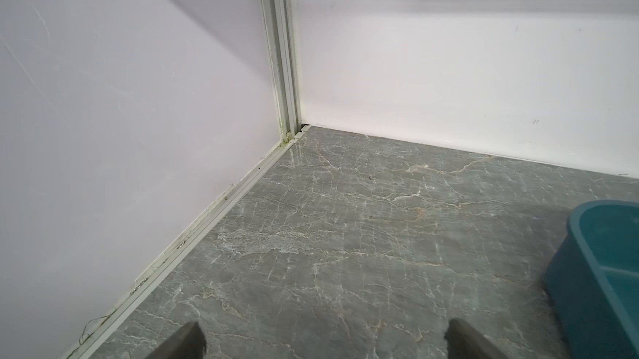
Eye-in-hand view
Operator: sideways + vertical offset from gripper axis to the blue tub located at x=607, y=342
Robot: Right 17 centimetres; down 5 centimetres.
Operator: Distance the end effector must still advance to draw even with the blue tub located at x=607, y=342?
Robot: Approximately 3 centimetres.
